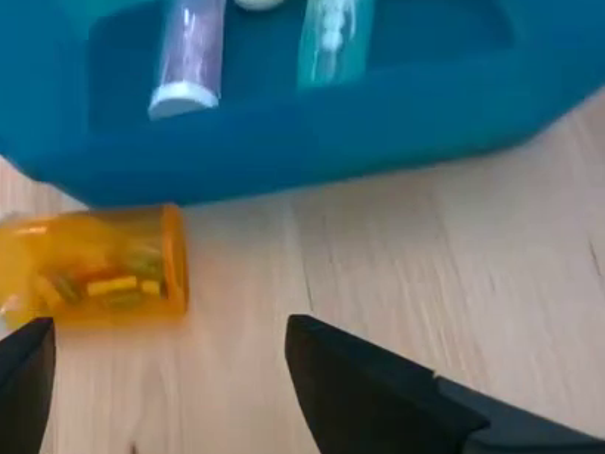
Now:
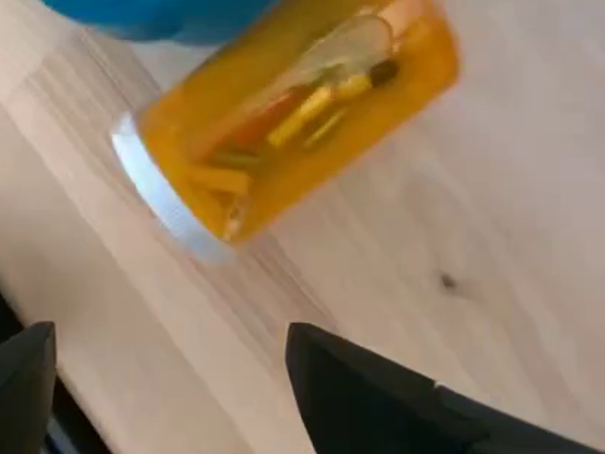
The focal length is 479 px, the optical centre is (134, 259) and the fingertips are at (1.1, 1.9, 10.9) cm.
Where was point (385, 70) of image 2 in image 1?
[164, 287]
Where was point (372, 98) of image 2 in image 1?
[155, 299]
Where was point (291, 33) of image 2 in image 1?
[131, 227]
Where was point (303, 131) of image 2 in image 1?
[108, 294]
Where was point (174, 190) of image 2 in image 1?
out of view
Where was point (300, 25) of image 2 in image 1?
[139, 228]
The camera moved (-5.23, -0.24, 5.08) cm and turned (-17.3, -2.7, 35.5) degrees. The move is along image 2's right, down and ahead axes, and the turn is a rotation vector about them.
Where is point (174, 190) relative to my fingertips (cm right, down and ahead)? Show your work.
Same point in image 1: out of view, so can't triangulate
Depth ~ 10.3 cm
Right of the camera = (x - centre x) * depth / focal length = (174 - 134) * 10.3 / 479 = 0.9 cm
Down from the camera = (y - centre y) * depth / focal length = (190 - 259) * 10.3 / 479 = -1.5 cm
From the fingertips = (right, down, depth) - fingertips = (0.9, -1.5, 10.3) - (1.1, 1.9, 10.9) = (-0.2, -3.4, -0.6) cm
Between the fingers? no
